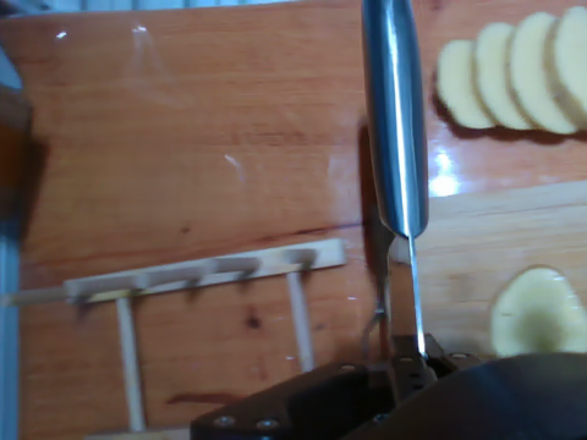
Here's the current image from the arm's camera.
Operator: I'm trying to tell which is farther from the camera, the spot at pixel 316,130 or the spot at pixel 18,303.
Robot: spot at pixel 316,130
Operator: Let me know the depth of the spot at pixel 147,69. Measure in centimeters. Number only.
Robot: 45
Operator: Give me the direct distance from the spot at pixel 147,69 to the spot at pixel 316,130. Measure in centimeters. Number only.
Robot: 15
